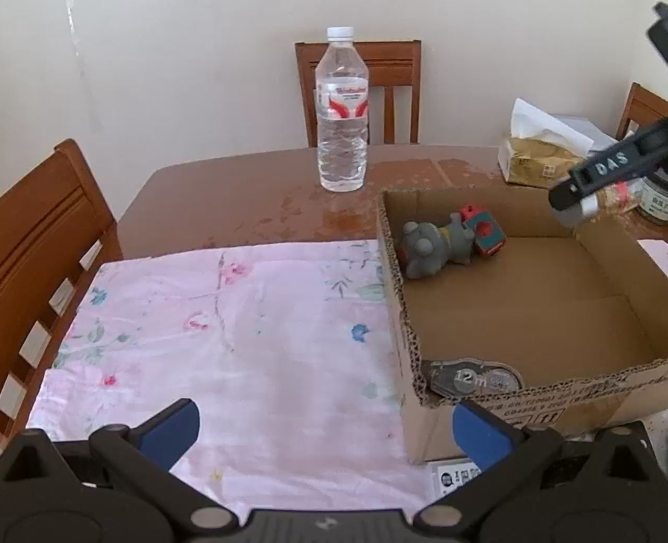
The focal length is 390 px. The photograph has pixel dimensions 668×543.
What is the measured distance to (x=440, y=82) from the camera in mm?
1162

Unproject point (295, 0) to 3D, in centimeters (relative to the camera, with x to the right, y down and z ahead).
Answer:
(-10.9, -82.5, 97.2)

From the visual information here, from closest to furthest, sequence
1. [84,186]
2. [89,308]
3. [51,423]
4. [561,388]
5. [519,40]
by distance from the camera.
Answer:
[561,388] → [51,423] → [89,308] → [84,186] → [519,40]

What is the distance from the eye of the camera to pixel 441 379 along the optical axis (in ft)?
0.813

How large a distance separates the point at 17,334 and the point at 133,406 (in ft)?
0.752

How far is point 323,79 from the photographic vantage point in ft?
1.412

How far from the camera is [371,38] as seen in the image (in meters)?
1.065

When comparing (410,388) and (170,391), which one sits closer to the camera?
(410,388)

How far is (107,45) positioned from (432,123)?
44.53 inches

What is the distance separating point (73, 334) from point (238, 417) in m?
0.207

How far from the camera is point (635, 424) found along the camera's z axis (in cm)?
21.7

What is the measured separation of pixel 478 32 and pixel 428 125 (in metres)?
0.385

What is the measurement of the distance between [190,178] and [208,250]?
236 mm

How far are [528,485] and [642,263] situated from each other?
0.330m

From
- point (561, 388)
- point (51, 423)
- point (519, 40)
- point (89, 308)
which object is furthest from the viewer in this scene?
point (519, 40)

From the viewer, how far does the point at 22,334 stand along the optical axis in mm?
347

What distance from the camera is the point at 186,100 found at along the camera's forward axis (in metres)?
1.133

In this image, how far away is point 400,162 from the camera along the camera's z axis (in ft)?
1.933

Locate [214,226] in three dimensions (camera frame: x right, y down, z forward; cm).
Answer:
(-14.7, -5.7, 46.4)

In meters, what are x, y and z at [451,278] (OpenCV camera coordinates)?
(0.108, 0.005, 0.349)

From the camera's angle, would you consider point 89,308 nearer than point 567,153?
Yes

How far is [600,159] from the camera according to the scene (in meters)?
0.179

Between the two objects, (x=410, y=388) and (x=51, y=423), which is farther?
(x=51, y=423)
